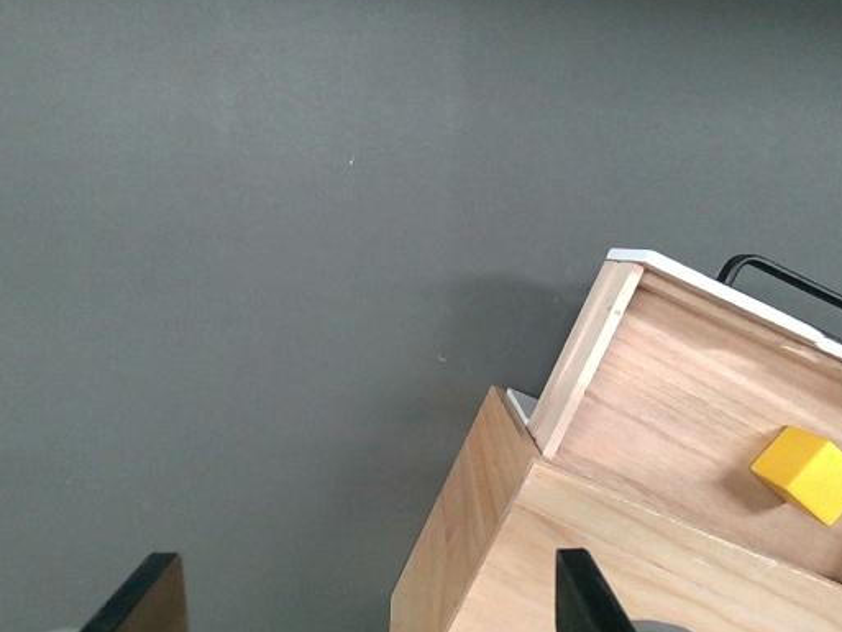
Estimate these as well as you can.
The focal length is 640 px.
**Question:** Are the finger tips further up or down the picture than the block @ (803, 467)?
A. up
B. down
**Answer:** B

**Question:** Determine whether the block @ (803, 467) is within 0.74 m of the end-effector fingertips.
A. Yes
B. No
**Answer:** A

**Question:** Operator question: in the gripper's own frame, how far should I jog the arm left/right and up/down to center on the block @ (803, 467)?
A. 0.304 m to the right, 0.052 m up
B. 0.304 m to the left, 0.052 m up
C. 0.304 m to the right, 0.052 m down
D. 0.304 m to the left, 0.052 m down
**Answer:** C

